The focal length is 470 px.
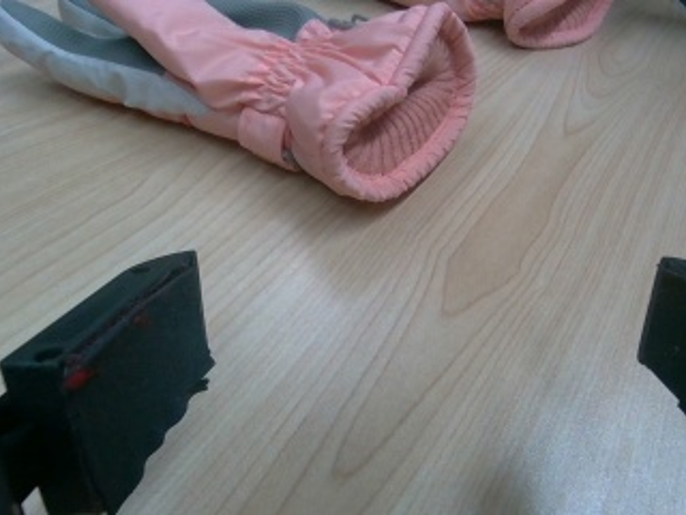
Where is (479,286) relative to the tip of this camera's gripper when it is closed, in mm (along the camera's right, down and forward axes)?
(27, 2, 42)

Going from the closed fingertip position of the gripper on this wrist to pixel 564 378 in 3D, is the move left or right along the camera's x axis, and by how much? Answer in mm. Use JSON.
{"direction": "right", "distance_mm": 46}

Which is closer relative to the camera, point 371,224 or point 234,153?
point 371,224

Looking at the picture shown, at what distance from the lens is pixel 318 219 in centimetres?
17.6

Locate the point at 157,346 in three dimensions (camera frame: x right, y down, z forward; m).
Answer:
(-0.029, 0.014, 0.077)

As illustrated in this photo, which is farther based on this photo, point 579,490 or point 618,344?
point 618,344

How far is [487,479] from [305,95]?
128 mm

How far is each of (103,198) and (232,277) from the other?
6.8 cm

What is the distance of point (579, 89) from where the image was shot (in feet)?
0.811

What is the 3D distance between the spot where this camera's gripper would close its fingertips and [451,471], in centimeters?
4.7

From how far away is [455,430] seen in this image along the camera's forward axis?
0.398 feet

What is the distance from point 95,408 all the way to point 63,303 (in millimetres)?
102

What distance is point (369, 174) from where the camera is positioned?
0.169m

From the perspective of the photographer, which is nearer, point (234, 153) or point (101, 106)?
point (234, 153)

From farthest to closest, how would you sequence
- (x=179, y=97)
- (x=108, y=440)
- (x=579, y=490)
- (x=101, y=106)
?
(x=101, y=106) > (x=179, y=97) > (x=579, y=490) > (x=108, y=440)

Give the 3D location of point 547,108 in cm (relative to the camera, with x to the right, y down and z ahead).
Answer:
(10.6, -7.7, 23.3)

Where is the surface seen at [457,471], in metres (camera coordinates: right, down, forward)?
(0.029, 0.054, 0.114)

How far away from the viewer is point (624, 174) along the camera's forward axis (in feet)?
0.642

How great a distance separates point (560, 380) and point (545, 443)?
2.0 centimetres

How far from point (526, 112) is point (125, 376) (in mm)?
222

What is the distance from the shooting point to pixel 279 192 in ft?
0.614

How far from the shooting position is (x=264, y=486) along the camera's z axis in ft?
0.372

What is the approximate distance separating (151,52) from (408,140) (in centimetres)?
11.0

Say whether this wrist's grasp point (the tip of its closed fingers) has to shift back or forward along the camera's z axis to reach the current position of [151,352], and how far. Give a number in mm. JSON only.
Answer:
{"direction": "back", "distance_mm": 37}

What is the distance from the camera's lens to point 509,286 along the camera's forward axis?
15.4cm

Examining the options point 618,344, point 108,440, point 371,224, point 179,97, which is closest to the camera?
point 108,440

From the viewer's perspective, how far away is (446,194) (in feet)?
0.612
